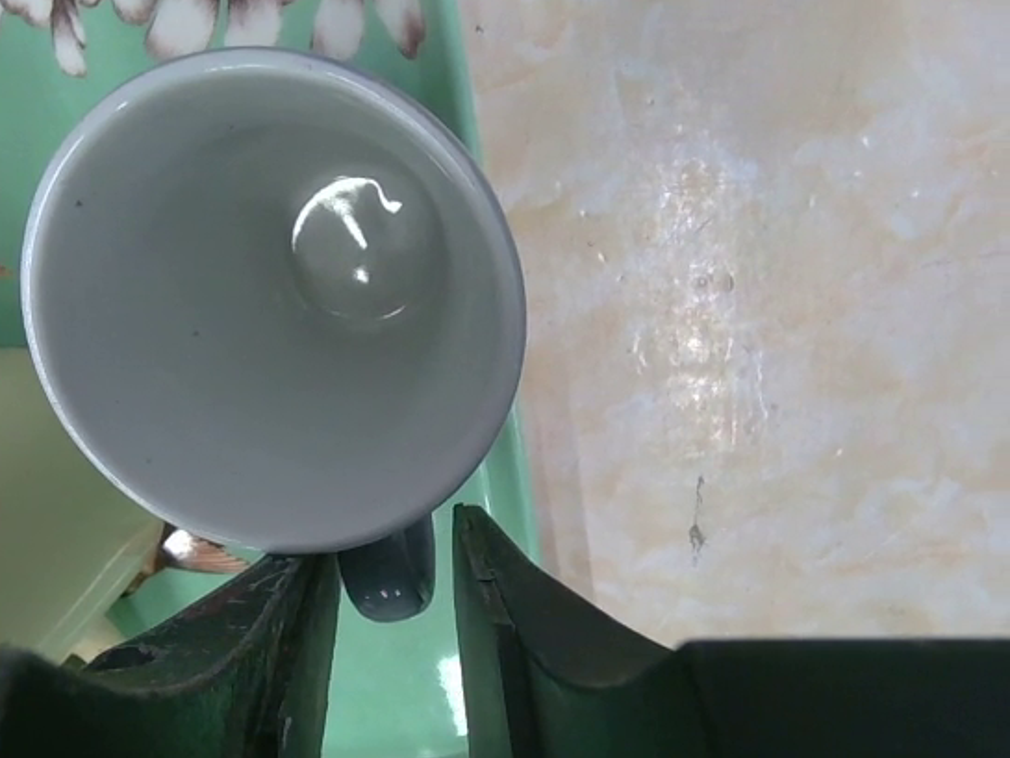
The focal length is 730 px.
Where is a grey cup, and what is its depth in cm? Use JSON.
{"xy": [275, 295], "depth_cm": 13.3}
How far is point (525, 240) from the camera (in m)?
0.178
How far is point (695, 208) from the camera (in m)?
0.171
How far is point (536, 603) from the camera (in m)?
0.094
